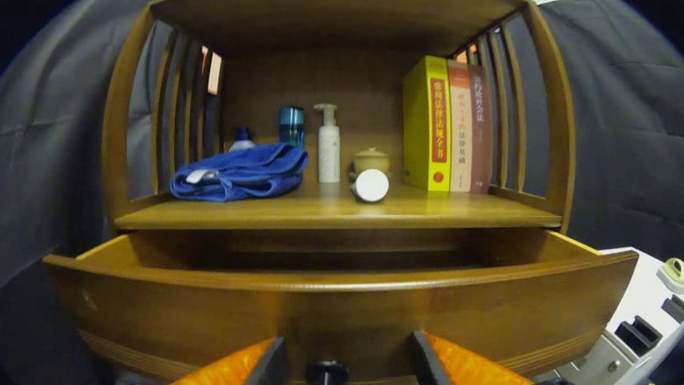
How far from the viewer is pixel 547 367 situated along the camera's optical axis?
0.14 meters

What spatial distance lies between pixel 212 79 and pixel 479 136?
1.856 ft

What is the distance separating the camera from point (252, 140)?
58.7 centimetres

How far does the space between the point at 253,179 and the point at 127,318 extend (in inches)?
9.72

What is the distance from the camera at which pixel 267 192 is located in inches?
13.98

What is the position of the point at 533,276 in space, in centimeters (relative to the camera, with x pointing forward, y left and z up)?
(13.2, -12.0, -5.4)

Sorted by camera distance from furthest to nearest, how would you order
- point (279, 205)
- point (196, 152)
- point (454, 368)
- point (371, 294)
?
point (196, 152) → point (279, 205) → point (371, 294) → point (454, 368)

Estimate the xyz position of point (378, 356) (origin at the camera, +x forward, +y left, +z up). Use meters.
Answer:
(0.134, -0.022, -0.110)

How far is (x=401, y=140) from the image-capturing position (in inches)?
23.23

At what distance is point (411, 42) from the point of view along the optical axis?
1.681 ft

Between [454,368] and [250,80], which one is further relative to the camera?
[250,80]

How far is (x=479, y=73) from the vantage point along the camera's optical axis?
41.6 cm

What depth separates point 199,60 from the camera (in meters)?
0.43

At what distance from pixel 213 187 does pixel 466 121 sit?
41.6 cm

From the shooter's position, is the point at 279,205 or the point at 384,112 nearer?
the point at 279,205

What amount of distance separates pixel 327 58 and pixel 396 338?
0.64 m

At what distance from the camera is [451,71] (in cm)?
41.7
